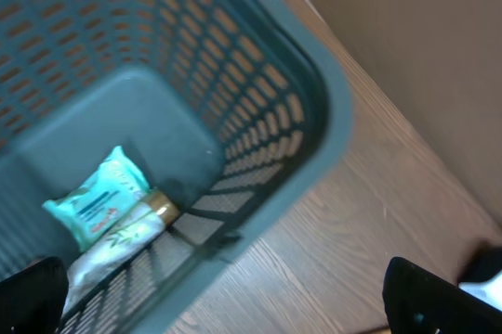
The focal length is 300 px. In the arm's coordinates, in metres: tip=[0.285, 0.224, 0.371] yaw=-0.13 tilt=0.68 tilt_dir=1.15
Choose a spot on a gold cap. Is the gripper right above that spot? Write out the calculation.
Gold cap: pixel (156, 199)
Where the gripper would land: (167, 239)
Error right in the image ~ -0.014 m
Error up in the image ~ 0.051 m
Image right, in the arm's axes = (cos(yaw), sin(yaw)) = (cos(-0.13), sin(-0.13)) = (0.992, -0.130)
Image up, in the arm's axes = (-sin(yaw), cos(yaw)) = (0.130, 0.992)
Move = error right * image right + error up * image up = -0.014 * (0.992, -0.130) + 0.051 * (0.130, 0.992) = (-0.007, 0.052) m
Goal = tip + move = (0.285, 0.224) + (-0.007, 0.052) = (0.278, 0.276) m
Distance to move = sqrt((-0.007)**2 + 0.052**2) = 0.052 m
Lined up (within 0.02 m)? 0.052 >= 0.02, so no
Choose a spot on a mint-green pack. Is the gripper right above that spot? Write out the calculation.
Mint-green pack: pixel (99, 203)
Where the gripper would land: (167, 239)
Error right in the image ~ -0.087 m
Error up in the image ~ 0.044 m
Image right, in the arm's axes = (cos(yaw), sin(yaw)) = (cos(-0.13), sin(-0.13)) = (0.992, -0.130)
Image up, in the arm's axes = (-sin(yaw), cos(yaw)) = (0.130, 0.992)
Move = error right * image right + error up * image up = -0.087 * (0.992, -0.130) + 0.044 * (0.130, 0.992) = (-0.081, 0.055) m
Goal = tip + move = (0.285, 0.224) + (-0.081, 0.055) = (0.204, 0.279) m
Distance to move = sqrt((-0.081)**2 + 0.055**2) = 0.098 m
Lined up (within 0.02 m)? 0.098 >= 0.02, so no
